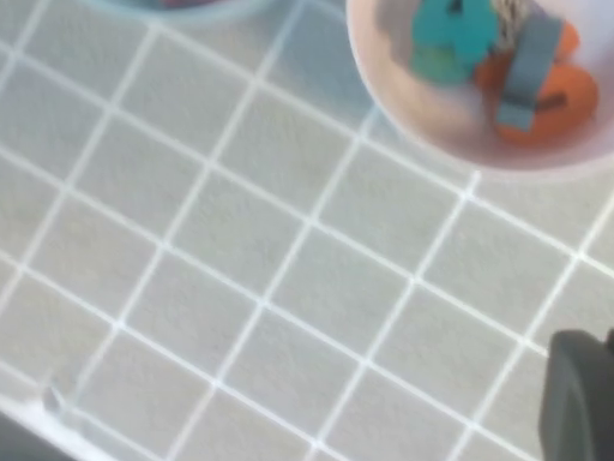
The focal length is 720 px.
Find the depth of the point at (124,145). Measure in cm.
About 30.6 cm.
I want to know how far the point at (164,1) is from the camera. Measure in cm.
About 29.0 cm.
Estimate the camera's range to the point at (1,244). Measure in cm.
About 31.5 cm.
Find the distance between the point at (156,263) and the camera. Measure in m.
About 0.304 m.
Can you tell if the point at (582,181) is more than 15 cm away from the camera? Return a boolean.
True
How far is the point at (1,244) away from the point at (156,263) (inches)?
About 2.7 in.
